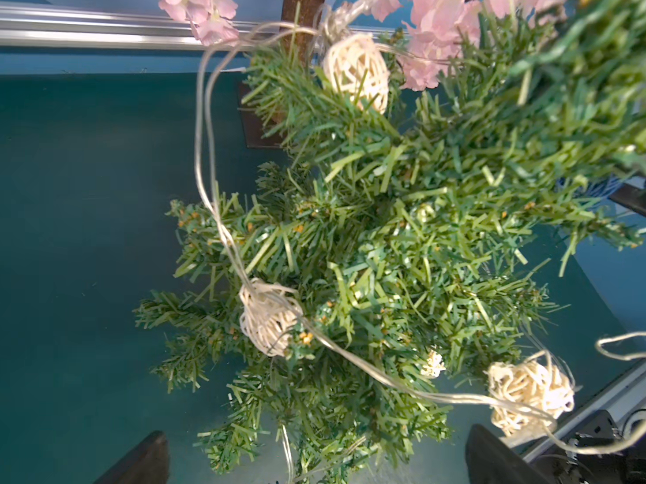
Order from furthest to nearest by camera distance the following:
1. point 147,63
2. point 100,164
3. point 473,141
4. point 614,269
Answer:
point 614,269, point 147,63, point 100,164, point 473,141

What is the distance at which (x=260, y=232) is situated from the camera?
0.127 meters

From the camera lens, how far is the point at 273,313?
120 mm

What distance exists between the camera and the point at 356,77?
0.399ft

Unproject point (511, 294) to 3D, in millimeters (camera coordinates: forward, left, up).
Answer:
(173, -109, -29)

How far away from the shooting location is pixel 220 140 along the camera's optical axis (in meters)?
0.472

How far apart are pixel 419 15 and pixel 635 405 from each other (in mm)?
681

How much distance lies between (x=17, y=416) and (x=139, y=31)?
0.457m

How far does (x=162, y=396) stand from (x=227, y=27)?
353mm

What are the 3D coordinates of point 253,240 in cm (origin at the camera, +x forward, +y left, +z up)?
(12.6, 3.0, 0.0)

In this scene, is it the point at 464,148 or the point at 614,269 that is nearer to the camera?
the point at 464,148

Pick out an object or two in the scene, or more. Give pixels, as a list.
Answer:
- string lights [269, 319]

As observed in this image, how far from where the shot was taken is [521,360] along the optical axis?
143mm

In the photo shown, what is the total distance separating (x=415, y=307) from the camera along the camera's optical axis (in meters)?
0.134

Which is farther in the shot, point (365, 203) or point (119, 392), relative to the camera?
point (119, 392)

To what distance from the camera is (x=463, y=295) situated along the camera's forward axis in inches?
5.61

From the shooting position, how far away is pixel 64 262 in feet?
1.100

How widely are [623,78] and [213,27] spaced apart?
29.8 cm
